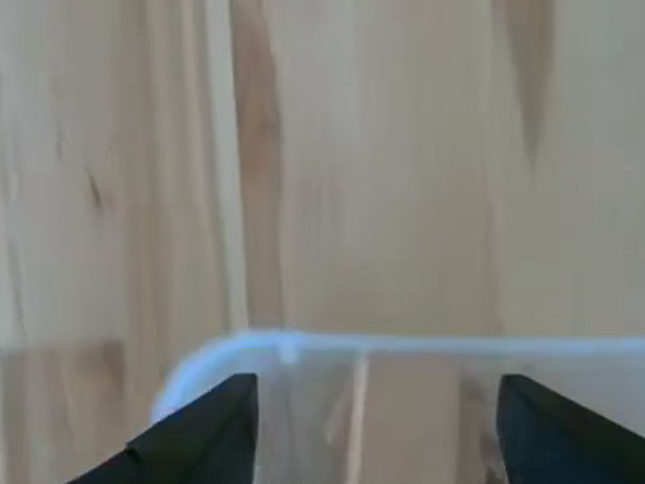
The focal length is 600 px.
Input: how far left right up down to get on the wood block at x=405, y=424
Answer in a sentence.
Output: Move 0.9 centimetres to the right and 3.2 centimetres down.
Input: Give me the range from the camera to the wood block at x=405, y=424. Tell me briefly.
Output: Estimated at 16.3 centimetres.
